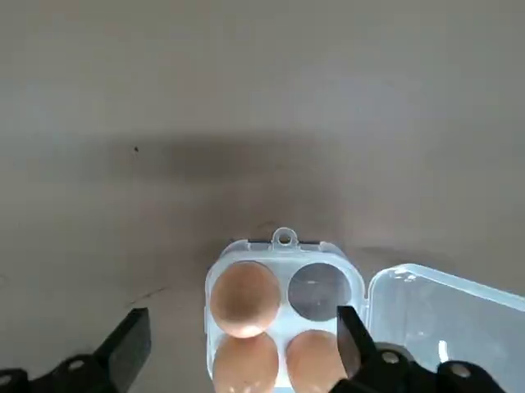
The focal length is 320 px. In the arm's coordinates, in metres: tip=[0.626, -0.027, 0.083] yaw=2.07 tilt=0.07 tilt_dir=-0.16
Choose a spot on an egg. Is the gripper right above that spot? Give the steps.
Egg: pixel (244, 299)
Where the gripper would land: (252, 279)
Gap right in the image ≈ -0.003 m
Gap up in the image ≈ -0.008 m
Image right, in the arm's axes = (cos(yaw), sin(yaw)) = (cos(2.07), sin(2.07)) = (-0.479, 0.878)
Image up, in the arm's axes = (-sin(yaw), cos(yaw)) = (-0.878, -0.479)
Move = gap right × image right + gap up × image up = -0.003 × (-0.479, 0.878) + (-0.008) × (-0.878, -0.479) = (0.008, 0.001) m
Goal = tip + move = (0.626, -0.027) + (0.008, 0.001) = (0.634, -0.026) m
Length of the move = √(0.008² + 0.001²) = 0.008 m
Lined up (within 0.02 m)? 0.008 < 0.02, so yes
